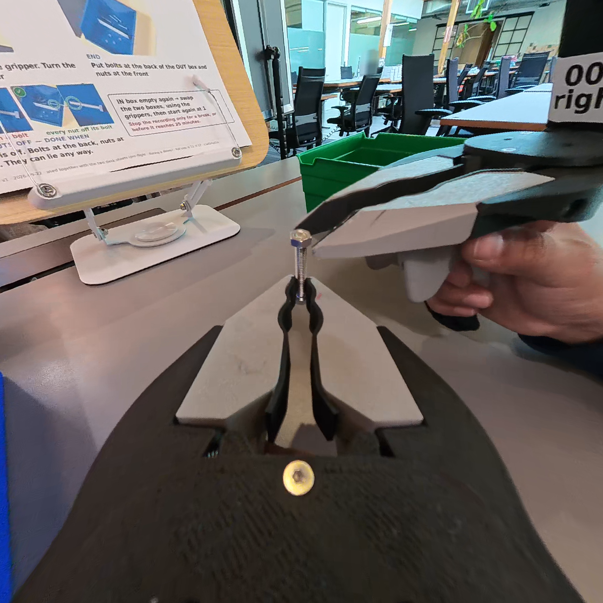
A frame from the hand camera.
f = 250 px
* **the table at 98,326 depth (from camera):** 26.2cm.
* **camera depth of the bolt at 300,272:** 13.5cm.
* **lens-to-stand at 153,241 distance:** 37.9cm.
